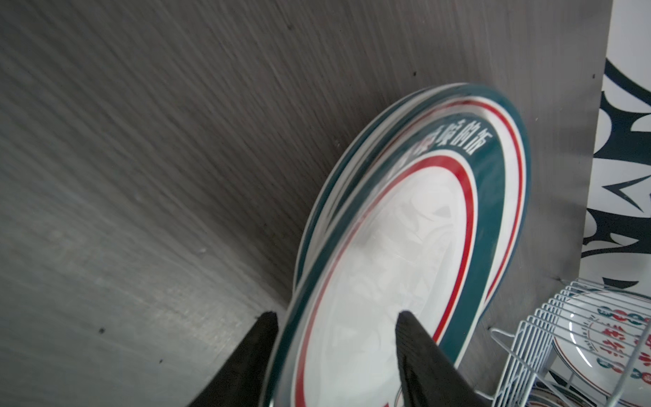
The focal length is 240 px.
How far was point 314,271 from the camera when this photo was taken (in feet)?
0.256

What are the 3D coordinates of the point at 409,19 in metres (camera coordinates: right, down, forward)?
(0.047, -0.096, 0.126)

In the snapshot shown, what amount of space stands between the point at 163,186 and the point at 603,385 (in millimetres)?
716

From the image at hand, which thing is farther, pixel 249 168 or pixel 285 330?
pixel 249 168

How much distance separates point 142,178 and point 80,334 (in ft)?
0.207

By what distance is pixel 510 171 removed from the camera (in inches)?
6.09

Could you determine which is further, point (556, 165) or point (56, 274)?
point (556, 165)

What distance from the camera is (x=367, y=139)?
0.325 feet

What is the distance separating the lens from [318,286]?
3.04 inches

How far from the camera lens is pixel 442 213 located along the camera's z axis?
0.495ft

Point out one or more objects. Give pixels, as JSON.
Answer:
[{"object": "stacked plates", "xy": [409, 246]}]

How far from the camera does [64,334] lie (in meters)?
0.095

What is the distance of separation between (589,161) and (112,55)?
56.1 centimetres

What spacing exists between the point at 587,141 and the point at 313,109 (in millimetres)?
442

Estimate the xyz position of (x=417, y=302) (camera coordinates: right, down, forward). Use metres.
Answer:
(0.063, 0.063, 0.163)

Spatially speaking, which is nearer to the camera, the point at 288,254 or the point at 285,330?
the point at 285,330

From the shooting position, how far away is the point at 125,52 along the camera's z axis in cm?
7.9

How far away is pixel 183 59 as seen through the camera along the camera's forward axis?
87 mm
